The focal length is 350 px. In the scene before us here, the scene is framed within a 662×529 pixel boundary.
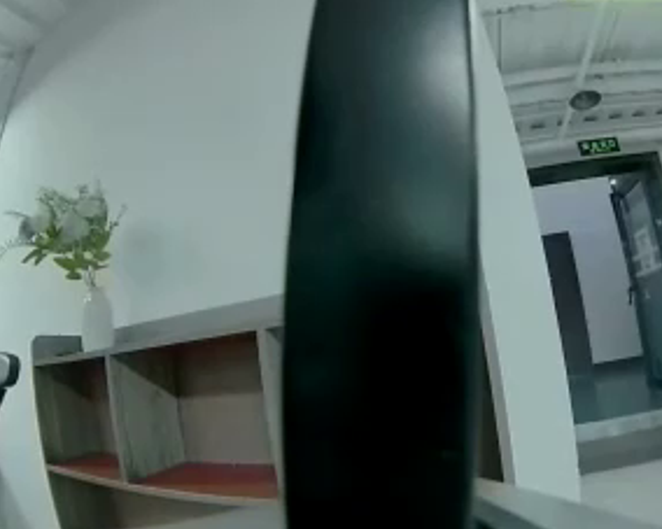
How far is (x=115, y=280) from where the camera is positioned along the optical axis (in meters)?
0.749

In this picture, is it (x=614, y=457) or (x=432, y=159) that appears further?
(x=614, y=457)

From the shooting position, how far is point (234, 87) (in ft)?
2.366

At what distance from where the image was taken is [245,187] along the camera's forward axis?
0.643 metres

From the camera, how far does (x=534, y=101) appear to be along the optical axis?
1.946 meters

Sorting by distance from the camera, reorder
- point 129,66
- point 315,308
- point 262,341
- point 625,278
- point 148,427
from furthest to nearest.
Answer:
point 625,278, point 129,66, point 148,427, point 262,341, point 315,308

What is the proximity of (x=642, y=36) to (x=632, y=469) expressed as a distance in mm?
2944

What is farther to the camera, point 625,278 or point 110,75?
point 625,278

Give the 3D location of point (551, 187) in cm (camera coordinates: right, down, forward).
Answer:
(222.8, -84.5, 314.1)

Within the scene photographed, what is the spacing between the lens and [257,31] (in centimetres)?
74.2

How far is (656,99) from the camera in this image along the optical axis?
75.30 inches

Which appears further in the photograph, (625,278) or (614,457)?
(625,278)

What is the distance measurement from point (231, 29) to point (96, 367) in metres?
0.828

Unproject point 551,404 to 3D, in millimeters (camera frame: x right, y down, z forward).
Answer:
(279, 181, 372)

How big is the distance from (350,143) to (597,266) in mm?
3785

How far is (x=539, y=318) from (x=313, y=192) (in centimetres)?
45.1

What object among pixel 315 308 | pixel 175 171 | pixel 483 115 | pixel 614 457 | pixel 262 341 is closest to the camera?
pixel 315 308

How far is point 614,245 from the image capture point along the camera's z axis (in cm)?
277.7

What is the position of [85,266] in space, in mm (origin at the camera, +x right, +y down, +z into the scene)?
(-474, -2, 639)

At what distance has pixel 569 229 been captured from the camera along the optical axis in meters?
3.000

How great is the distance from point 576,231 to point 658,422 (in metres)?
1.981

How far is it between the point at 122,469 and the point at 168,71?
87.9 centimetres

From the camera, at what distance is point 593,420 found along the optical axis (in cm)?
245.6
